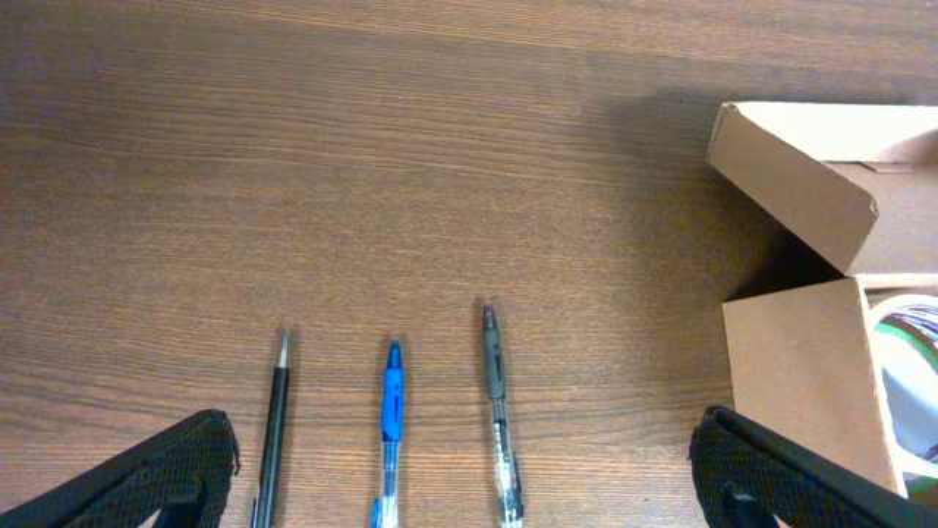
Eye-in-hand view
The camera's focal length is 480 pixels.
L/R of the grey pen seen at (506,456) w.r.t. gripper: Right
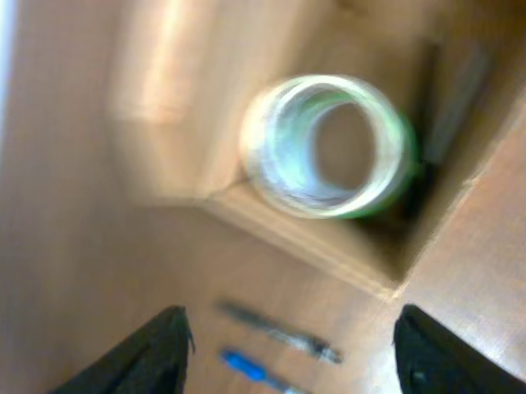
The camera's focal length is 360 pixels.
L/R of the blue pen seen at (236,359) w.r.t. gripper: Left
